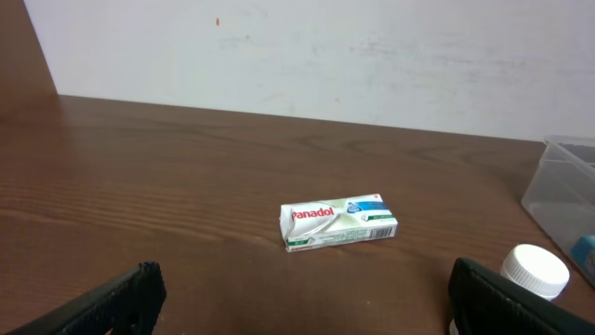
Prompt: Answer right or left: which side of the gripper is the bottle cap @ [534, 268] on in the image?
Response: right

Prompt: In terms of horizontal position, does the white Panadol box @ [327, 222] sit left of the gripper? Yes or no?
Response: no

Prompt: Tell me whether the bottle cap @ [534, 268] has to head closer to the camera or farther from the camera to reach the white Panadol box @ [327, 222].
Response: farther

